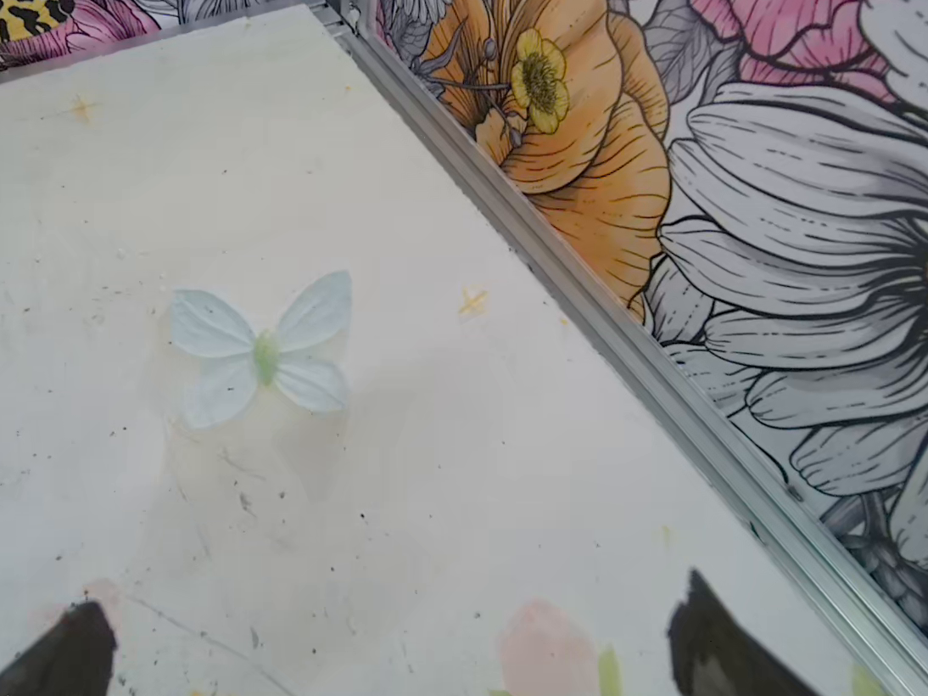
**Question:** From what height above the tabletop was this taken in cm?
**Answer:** 27.3

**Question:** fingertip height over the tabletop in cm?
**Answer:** 16.7

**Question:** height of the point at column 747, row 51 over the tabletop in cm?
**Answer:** 12.7

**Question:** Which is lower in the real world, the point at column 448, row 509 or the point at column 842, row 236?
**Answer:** point at column 448, row 509

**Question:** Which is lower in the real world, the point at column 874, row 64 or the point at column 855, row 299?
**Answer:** point at column 855, row 299

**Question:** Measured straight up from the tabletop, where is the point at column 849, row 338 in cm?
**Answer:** 5.1

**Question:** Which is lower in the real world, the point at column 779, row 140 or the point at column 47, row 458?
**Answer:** point at column 47, row 458

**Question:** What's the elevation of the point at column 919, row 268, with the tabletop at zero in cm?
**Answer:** 9.8

